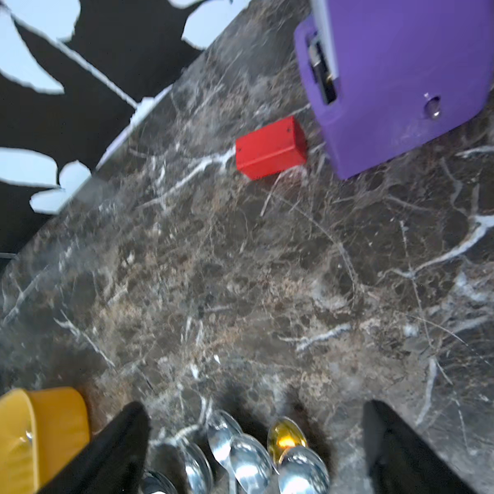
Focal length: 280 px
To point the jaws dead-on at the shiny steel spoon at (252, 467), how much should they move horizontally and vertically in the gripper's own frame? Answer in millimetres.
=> 1 mm to the left / 149 mm down.
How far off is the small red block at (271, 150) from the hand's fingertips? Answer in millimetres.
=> 195 mm.
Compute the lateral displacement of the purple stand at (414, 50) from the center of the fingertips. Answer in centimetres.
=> 7.9 cm to the right.
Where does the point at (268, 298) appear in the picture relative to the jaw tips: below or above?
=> Above.
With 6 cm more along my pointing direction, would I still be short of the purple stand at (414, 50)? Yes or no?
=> Yes.
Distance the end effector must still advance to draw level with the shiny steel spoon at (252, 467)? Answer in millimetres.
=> 62 mm.
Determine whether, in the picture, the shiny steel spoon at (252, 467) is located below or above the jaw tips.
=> Below.
